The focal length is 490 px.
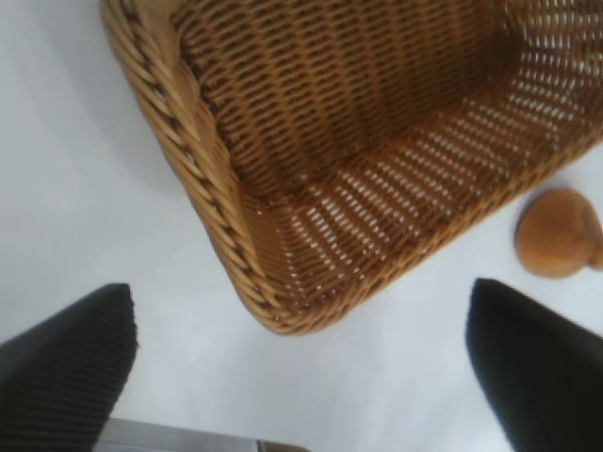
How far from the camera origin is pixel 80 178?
0.837 ft

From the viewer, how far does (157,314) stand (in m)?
0.304

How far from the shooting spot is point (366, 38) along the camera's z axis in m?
0.290

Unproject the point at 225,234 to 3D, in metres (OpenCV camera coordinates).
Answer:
(-0.034, 0.009, 0.204)

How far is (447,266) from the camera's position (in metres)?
0.421

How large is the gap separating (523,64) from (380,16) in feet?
0.377

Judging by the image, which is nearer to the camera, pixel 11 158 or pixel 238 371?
pixel 11 158

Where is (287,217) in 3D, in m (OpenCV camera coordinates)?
(-0.012, 0.002, 0.290)

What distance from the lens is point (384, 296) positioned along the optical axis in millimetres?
398

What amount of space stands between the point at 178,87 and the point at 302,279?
118mm

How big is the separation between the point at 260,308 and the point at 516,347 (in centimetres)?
13.5

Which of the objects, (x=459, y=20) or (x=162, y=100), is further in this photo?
(x=459, y=20)

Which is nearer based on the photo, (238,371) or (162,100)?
(162,100)

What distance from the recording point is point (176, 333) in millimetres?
317

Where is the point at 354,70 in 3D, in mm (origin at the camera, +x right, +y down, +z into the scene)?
(28, -86, 294)

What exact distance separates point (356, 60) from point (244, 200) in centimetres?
10.7

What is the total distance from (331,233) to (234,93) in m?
0.094

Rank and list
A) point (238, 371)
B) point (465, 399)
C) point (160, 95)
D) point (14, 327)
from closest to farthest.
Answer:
point (160, 95) → point (14, 327) → point (238, 371) → point (465, 399)

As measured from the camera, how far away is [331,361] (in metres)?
0.396

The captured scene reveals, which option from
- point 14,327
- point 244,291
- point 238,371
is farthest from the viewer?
point 238,371

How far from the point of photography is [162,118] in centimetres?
17.8

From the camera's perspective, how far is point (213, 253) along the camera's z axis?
1.008 feet

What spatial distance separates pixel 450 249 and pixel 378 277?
0.186m
